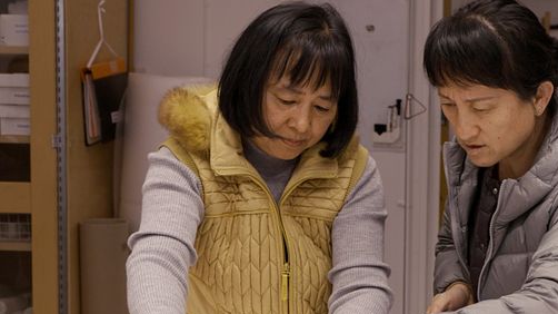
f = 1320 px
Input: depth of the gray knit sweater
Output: 2.08 m
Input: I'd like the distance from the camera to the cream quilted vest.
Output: 2.17 m
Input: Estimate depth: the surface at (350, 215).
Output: 2.20 m
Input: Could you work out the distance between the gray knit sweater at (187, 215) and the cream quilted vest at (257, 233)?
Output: 0.14 m
